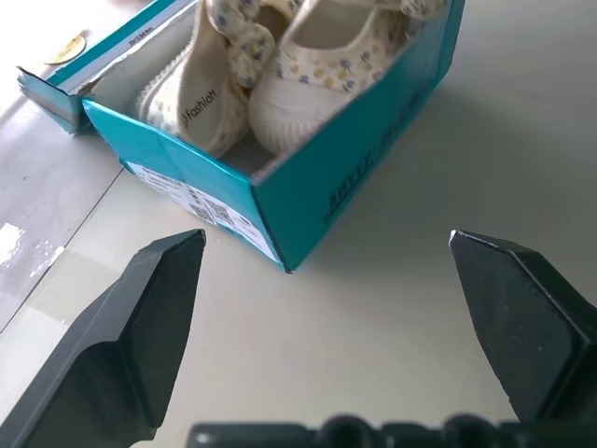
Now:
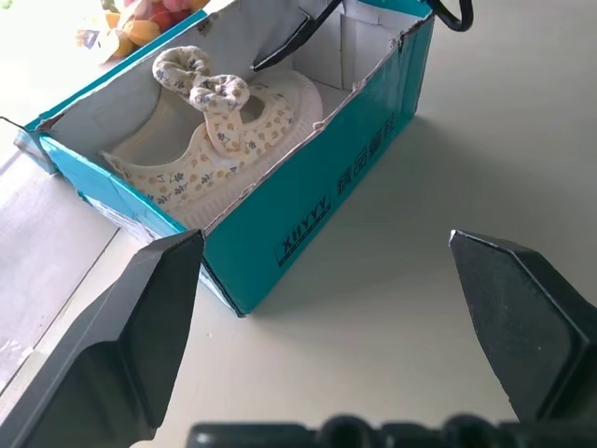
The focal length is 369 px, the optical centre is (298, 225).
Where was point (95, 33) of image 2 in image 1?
out of view
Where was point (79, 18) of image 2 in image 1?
out of view
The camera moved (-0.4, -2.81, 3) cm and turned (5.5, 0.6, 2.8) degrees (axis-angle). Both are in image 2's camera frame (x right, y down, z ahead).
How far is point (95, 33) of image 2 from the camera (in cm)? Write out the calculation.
In image 1: out of view, so can't triangulate
Estimated depth: about 37.6 cm
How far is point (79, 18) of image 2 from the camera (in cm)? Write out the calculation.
In image 1: out of view, so can't triangulate
Estimated depth: about 38.1 cm
